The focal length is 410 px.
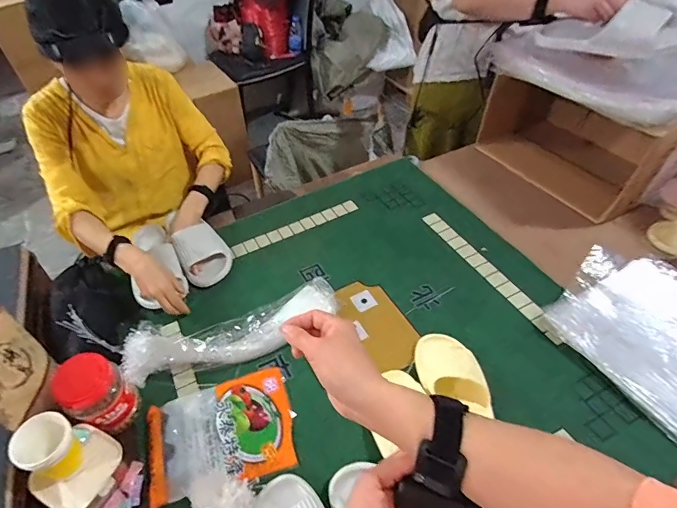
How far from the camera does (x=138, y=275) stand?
2.587ft

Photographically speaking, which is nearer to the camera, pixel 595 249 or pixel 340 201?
pixel 595 249

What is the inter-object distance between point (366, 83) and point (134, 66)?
186.7 centimetres

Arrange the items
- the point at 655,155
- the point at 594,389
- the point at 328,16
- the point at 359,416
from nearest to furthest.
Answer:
1. the point at 359,416
2. the point at 594,389
3. the point at 655,155
4. the point at 328,16

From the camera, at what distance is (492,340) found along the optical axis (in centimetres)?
84.7

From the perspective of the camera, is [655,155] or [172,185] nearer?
[655,155]

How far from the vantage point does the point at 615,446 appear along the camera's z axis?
0.686 metres

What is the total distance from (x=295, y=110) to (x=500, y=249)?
81.72 inches

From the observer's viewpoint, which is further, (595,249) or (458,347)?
(595,249)

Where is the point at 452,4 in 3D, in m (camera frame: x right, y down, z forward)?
(0.304, -0.679, 1.150)

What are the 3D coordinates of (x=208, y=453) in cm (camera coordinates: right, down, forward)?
(-21.2, 32.3, 64.6)

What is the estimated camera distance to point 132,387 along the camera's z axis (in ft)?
2.314

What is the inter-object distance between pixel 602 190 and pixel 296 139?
87.2 cm

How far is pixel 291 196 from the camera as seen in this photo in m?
1.178

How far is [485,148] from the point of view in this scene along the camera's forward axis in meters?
1.210

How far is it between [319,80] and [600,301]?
6.911 ft

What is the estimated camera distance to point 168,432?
2.170 ft

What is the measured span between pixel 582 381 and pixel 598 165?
2.111ft

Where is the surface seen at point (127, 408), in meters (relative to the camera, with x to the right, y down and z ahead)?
(-0.356, 0.259, 0.654)

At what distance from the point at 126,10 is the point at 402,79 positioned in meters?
1.643

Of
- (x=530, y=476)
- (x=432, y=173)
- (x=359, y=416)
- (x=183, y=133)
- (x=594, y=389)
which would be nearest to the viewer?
(x=530, y=476)

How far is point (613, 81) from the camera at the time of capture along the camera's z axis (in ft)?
3.295

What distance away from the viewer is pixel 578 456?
31.1cm
